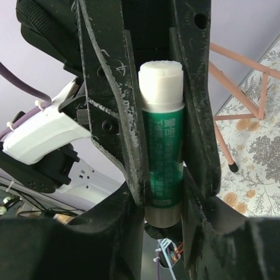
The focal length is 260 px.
**Estimate how far from the lens the glue stick at (162, 149) is. (Unit: metres) Use a full sentence.**
Measured from the camera, the glue stick at (162, 149) is 0.103 metres away.

